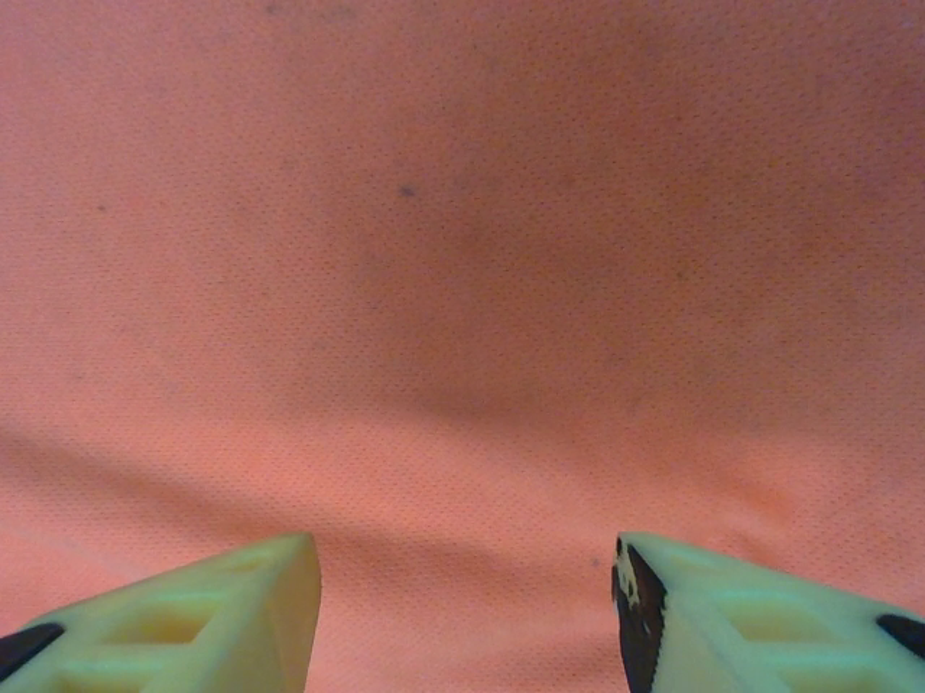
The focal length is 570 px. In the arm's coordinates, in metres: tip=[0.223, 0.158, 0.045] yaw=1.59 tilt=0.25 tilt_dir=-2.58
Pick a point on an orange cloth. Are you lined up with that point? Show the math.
Orange cloth: pixel (464, 289)
Spot straight below the gripper: (484, 467)
Gap right in the picture ≈ -0.004 m
Gap up in the picture ≈ 0.040 m
Picture right, in the arm's axes = (cos(yaw), sin(yaw)) = (cos(1.59), sin(1.59)) = (-0.019, 1.000)
Picture up, in the arm's axes = (-sin(yaw), cos(yaw)) = (-1.000, -0.019)
Move = gap right × picture right + gap up × picture up = -0.004 × (-0.019, 1.000) + 0.040 × (-1.000, -0.019) = (-0.040, -0.005) m
Target = tip + move = (0.223, 0.158) + (-0.040, -0.005) = (0.183, 0.153) m
Length of the move = √((-0.040)² + (-0.005)²) = 0.040 m
Lined up (within 0.02 m)? 0.040 ≥ 0.02, so no
